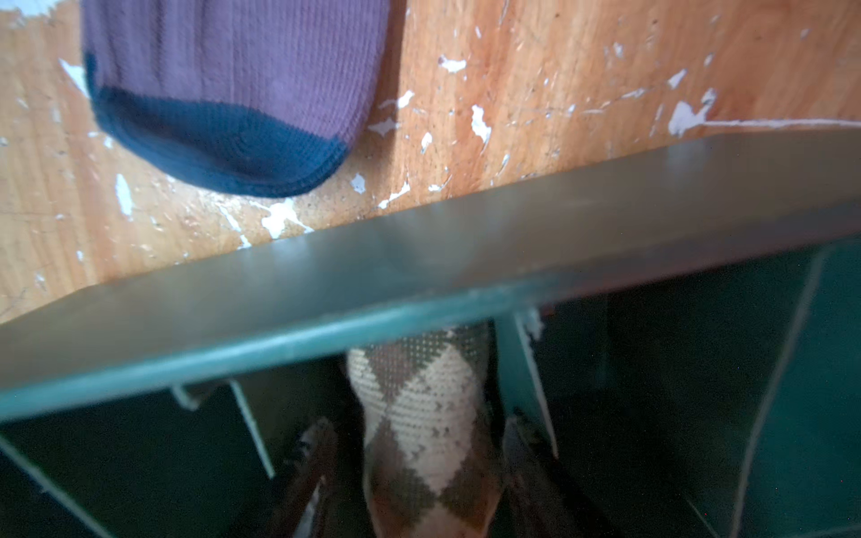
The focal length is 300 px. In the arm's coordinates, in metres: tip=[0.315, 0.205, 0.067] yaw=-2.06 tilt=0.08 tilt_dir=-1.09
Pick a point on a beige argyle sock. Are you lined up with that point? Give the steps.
Beige argyle sock: pixel (420, 400)
Spot straight below the gripper: (418, 433)
Error right in the image ~ 0.000 m
Error up in the image ~ 0.018 m
Image right, in the arm's axes = (cos(yaw), sin(yaw)) = (cos(-2.06), sin(-2.06)) = (-0.470, -0.883)
Image up, in the arm's axes = (-sin(yaw), cos(yaw)) = (0.883, -0.470)
Move = error right * image right + error up * image up = 0.000 * (-0.470, -0.883) + 0.018 * (0.883, -0.470) = (0.016, -0.008) m
Goal = tip + move = (0.315, 0.205) + (0.016, -0.008) = (0.331, 0.197) m
Distance to move = sqrt(0.016**2 + (-0.008)**2) = 0.018 m
Lined up (within 0.02 m)? 0.018 < 0.02, so yes
